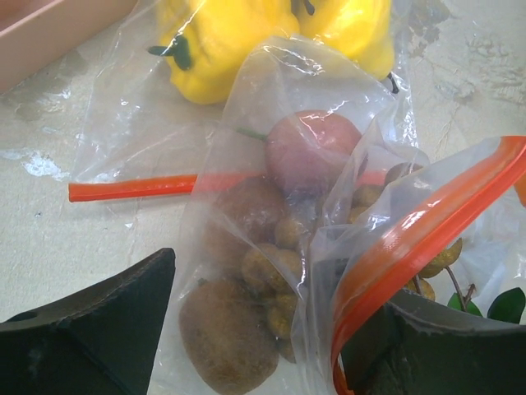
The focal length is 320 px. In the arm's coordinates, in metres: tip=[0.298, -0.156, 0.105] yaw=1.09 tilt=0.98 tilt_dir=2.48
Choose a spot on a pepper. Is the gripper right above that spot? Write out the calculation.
Pepper: at (353, 26)
Spot straight below the gripper: (223, 249)
Offset right in the image ≈ 0.075 m
Offset up in the image ≈ 0.145 m
Image right, in the arm's axes = (cos(yaw), sin(yaw)) = (cos(1.09), sin(1.09)) = (0.462, 0.887)
Image up, in the arm's axes = (-sin(yaw), cos(yaw)) = (-0.887, 0.462)
Move = offset right × image right + offset up × image up = 0.075 × (0.462, 0.887) + 0.145 × (-0.887, 0.462) = (-0.094, 0.134) m
Goal = tip + move = (0.298, -0.156) + (-0.094, 0.134) = (0.204, -0.022) m
Length of the move = √((-0.094)² + 0.134²) = 0.164 m
Lined up (within 0.02 m)? 0.164 ≥ 0.02, so no
